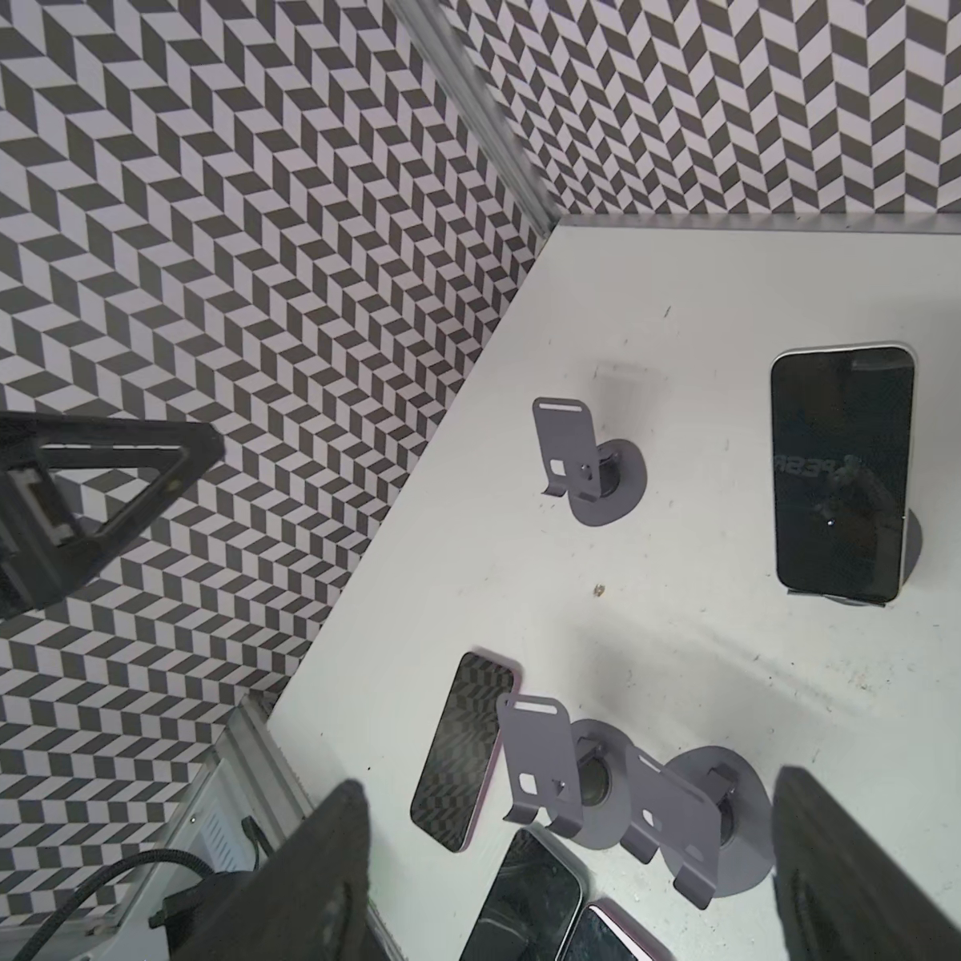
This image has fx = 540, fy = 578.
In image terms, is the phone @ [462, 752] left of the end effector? yes
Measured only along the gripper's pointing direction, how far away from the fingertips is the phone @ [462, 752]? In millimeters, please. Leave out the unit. 263
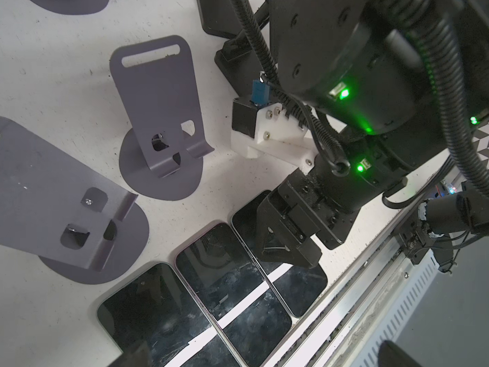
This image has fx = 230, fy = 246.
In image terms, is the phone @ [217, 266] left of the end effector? yes
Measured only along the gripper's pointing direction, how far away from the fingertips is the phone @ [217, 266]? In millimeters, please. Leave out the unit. 144
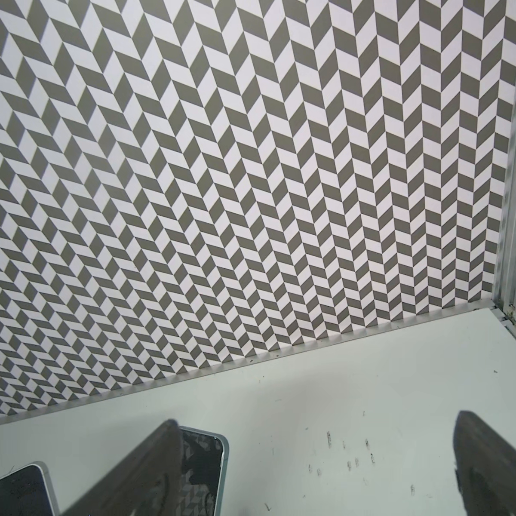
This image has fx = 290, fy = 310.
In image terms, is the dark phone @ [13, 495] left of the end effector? yes
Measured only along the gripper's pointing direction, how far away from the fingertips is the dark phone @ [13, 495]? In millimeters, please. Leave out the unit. 102
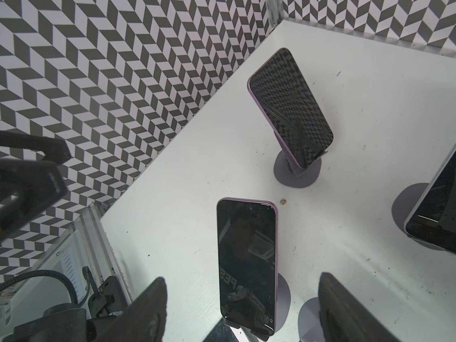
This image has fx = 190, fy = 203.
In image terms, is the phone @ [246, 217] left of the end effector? no
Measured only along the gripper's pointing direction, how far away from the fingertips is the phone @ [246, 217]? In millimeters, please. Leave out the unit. 109
